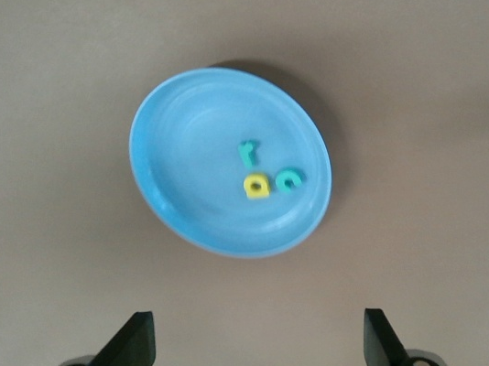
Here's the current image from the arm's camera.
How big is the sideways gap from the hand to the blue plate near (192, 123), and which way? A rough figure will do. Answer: 8 cm left
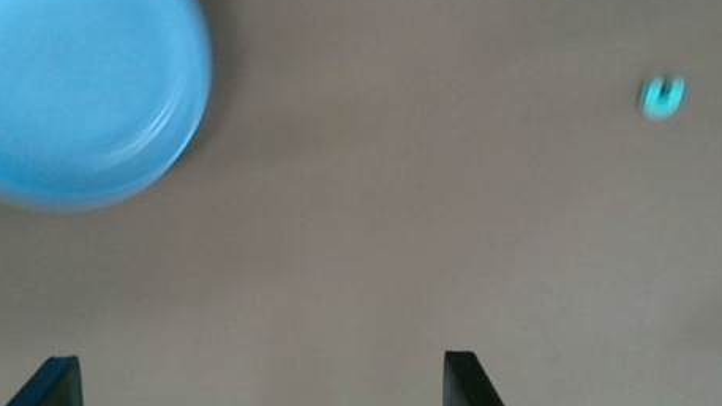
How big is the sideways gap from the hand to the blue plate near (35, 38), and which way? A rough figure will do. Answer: 16 cm left
